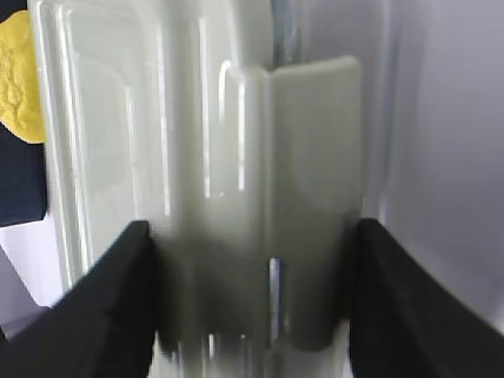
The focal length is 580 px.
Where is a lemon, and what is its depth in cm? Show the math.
Pixel: (10, 70)
Opposite edges: (3, 22), (18, 137)
Size in the image = sqrt((18 - 3)^2 + (137 - 22)^2) = 116 px
Real size ≈ 5.9 cm
Depth = focal length * real size / size in the image = 580 * 5.9 / 116 = 29.5 cm
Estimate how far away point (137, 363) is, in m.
0.095
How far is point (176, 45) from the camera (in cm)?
9.5
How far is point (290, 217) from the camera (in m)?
0.095
